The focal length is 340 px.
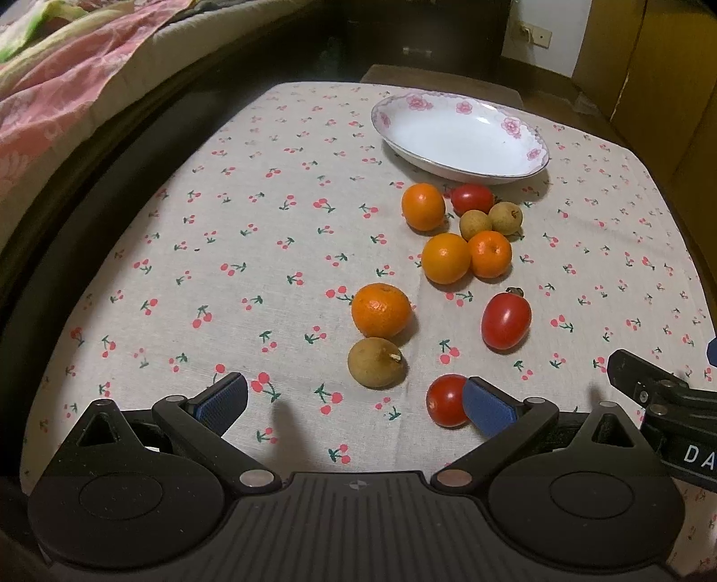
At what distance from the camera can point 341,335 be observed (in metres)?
0.20

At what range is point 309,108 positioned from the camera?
0.38 meters

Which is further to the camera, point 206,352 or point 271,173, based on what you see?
point 271,173

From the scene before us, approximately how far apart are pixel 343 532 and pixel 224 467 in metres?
0.03

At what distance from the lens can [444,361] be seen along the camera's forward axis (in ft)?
0.64

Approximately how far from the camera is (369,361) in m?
0.17

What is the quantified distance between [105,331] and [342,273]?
18.2 centimetres

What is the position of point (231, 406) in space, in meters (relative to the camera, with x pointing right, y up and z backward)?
(-0.050, -0.042, -0.123)

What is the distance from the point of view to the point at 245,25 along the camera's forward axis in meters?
0.39

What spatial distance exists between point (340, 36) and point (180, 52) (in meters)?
0.82

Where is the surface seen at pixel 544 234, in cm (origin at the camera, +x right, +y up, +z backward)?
(16.3, 5.9, -25.7)

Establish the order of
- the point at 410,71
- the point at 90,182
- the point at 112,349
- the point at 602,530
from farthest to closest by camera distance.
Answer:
1. the point at 410,71
2. the point at 90,182
3. the point at 112,349
4. the point at 602,530

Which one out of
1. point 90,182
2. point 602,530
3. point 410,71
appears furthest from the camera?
point 410,71

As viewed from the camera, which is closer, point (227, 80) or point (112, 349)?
point (112, 349)

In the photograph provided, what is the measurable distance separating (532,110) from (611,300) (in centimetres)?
116.4

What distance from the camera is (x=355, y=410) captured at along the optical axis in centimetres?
17.9

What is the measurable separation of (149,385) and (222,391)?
4.07 inches

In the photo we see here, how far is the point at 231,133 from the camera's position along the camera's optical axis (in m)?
0.34

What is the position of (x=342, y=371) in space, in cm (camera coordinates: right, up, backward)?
(-0.9, -4.0, -19.2)

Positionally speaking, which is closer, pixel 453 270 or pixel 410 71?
pixel 453 270

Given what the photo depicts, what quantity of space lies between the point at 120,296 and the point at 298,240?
148 millimetres

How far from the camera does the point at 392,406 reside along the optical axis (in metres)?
0.18

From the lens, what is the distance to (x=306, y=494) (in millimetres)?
56
